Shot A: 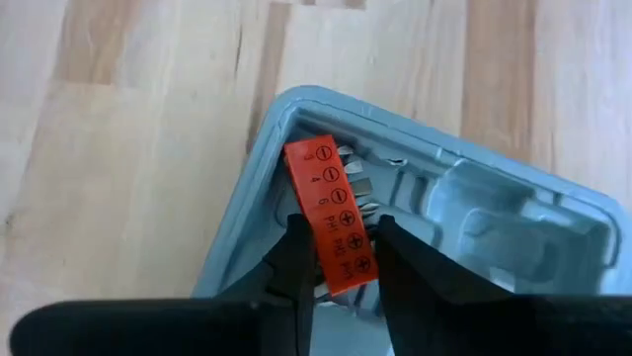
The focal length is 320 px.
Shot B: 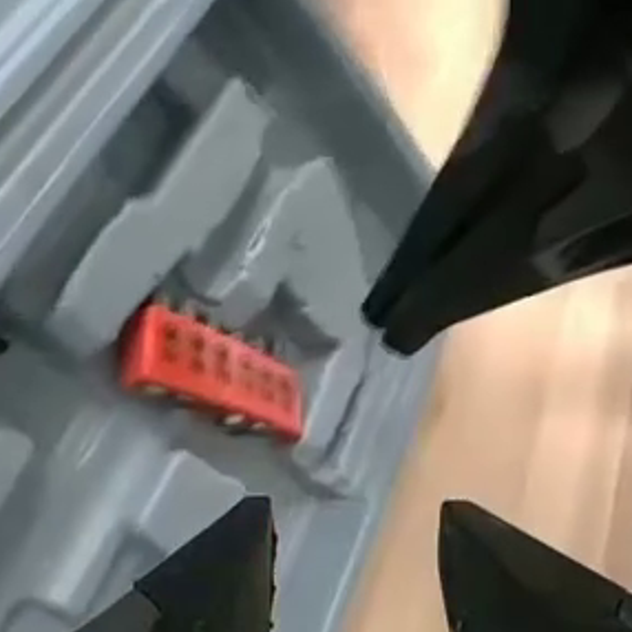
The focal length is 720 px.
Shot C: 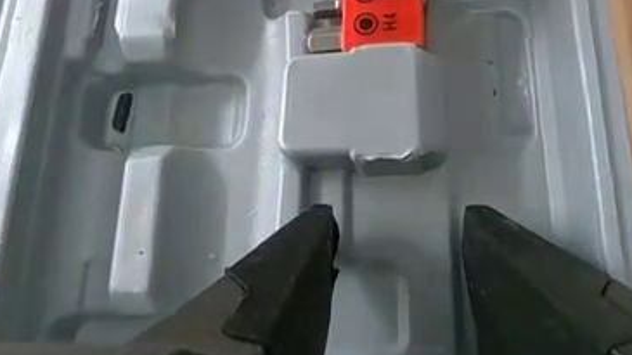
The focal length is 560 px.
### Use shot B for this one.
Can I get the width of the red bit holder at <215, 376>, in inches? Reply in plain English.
From the image, the width of the red bit holder at <215, 376> is estimated at 0.8in.

